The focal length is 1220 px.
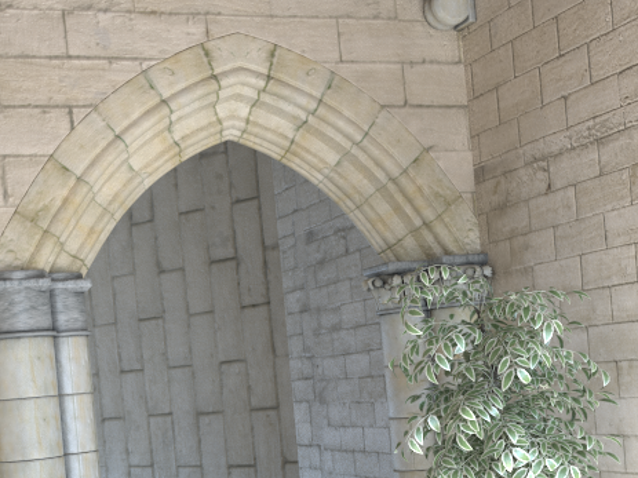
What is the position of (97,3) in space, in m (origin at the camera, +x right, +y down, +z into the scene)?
(-0.86, -0.91, 4.87)

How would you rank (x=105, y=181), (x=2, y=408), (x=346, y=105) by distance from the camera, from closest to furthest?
(x=2, y=408) < (x=105, y=181) < (x=346, y=105)

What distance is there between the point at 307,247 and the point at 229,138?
209 centimetres

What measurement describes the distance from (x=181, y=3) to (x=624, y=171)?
188 centimetres

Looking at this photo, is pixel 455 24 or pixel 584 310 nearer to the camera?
pixel 584 310

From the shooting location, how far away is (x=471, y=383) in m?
4.17

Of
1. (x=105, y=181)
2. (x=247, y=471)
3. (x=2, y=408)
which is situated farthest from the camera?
(x=247, y=471)

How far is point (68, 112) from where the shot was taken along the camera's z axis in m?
4.77

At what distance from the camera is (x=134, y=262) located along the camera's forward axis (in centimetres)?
858

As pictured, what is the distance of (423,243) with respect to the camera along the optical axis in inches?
212

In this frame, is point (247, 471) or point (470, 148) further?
point (247, 471)

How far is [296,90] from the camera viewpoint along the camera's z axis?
513 cm

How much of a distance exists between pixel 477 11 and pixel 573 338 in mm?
1507

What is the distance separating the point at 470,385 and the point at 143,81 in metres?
1.78

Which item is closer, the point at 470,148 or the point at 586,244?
the point at 586,244

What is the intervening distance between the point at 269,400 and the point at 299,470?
499 millimetres

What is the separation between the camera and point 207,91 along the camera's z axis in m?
4.99

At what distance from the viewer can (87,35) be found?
4844mm

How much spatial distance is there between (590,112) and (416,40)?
41.7 inches

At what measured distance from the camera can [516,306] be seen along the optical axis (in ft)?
13.3

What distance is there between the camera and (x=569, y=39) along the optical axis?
4687 mm

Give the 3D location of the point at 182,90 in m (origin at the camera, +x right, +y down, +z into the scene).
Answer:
(-0.54, -0.59, 4.96)

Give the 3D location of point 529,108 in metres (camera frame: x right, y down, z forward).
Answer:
(0.84, -0.51, 4.95)
